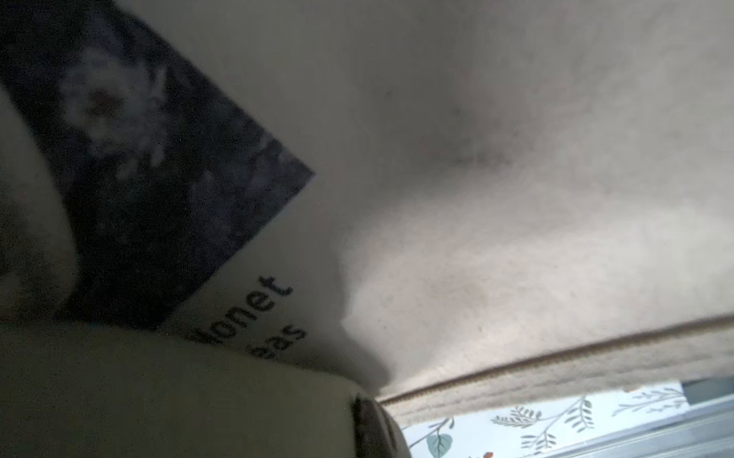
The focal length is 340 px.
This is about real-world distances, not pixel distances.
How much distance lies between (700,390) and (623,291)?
0.509 feet

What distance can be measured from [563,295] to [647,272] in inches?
0.61

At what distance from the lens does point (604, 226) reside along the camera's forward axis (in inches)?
2.63

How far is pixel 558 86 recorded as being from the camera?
0.055m

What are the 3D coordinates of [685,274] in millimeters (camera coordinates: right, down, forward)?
(62, 8, 72)

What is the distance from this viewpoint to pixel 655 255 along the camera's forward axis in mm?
69

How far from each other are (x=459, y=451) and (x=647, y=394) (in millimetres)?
99

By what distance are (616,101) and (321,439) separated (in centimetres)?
7.7

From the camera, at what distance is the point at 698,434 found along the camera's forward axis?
0.200 m

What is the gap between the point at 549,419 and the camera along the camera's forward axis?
188mm

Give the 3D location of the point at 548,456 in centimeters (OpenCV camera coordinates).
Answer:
(10.6, 12.5, 21.2)

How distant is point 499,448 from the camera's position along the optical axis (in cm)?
20.5

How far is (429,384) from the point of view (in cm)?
11.8

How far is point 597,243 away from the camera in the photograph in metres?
0.069

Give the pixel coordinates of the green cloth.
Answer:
(109, 425)

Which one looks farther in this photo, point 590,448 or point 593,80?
point 590,448

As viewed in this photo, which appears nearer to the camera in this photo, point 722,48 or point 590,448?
point 722,48
